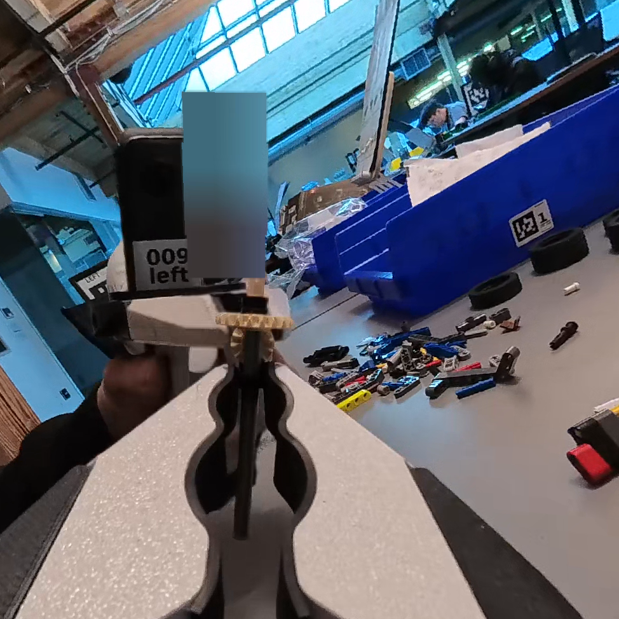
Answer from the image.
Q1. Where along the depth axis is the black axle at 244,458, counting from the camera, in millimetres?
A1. approximately 134 millimetres

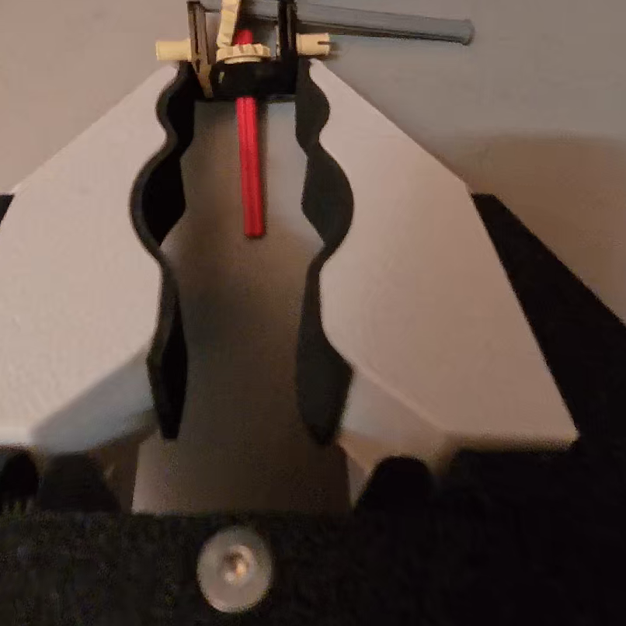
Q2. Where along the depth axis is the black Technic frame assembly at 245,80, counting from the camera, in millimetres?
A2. approximately 131 millimetres

